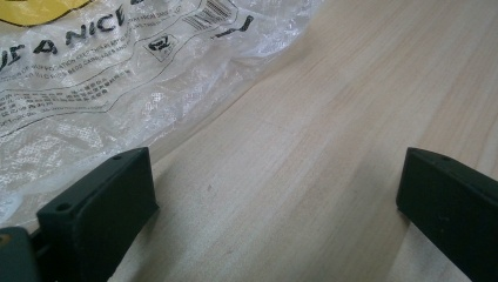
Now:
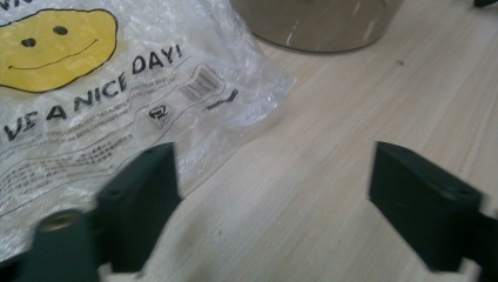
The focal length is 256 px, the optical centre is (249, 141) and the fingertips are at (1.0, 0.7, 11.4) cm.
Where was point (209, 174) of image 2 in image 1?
[220, 111]
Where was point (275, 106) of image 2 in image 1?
[298, 34]
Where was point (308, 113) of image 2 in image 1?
[334, 41]
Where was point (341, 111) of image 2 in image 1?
[367, 39]
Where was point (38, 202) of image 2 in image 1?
[18, 135]
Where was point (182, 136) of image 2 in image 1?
[186, 67]
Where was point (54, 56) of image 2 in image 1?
out of view
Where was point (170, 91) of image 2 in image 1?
[174, 22]
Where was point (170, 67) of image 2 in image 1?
out of view
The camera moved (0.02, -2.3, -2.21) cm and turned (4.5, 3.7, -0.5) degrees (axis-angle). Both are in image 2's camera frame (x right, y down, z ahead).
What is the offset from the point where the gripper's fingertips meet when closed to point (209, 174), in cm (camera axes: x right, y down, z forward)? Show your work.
Same point in image 1: (220, 111)
Lens distortion: small
Corrected for the turn = (220, 111) rotated by (-4.5, -3.7, 0.5) degrees = (204, 131)
Disparity in y = 131 - 174 = -43 px
Pixels from centre = 131 - 141 = -10 px
Depth = (focal length * move down - pixels from centre * move ahead) / disparity = (256 * (-2.3) - (-10) * (-2.21)) / (-43) = (-588.8 - 22.1) / (-43) = -610.9 / (-43) = 14.2 cm
Right of the camera = (x - centre x) * depth / focal length = (209 - 249) * 14.2 / 256 = -2.2 cm
Down from the camera = (y - centre y) * depth / focal length = (174 - 141) * 14.2 / 256 = 1.8 cm
Offset = (right, down, depth) - fingertips = (-2.2, 1.8, 14.2) - (1.0, 0.7, 11.4) = (-3.2, 1.1, 2.8) cm
Between the fingers? no
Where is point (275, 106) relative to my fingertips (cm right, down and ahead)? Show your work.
Same point in image 1: (298, 34)
Lens distortion: small
Corrected for the turn = (298, 34) rotated by (-4.5, -3.7, 0.5) degrees = (281, 58)
Disparity in y = 58 - 106 = -48 px
Pixels from centre = 58 - 141 = -83 px
Depth = (focal length * move down - pixels from centre * move ahead) / disparity = (256 * (-2.3) - (-83) * (-2.21)) / (-48) = (-588.8 - 183.43) / (-48) = -772.23 / (-48) = 16.1 cm
Right of the camera = (x - centre x) * depth / focal length = (275 - 249) * 16.1 / 256 = 1.6 cm
Down from the camera = (y - centre y) * depth / focal length = (106 - 141) * 16.1 / 256 = -2.2 cm
Offset = (right, down, depth) - fingertips = (1.6, -2.2, 16.1) - (1.0, 0.7, 11.4) = (0.6, -2.9, 4.7) cm
Between the fingers? no
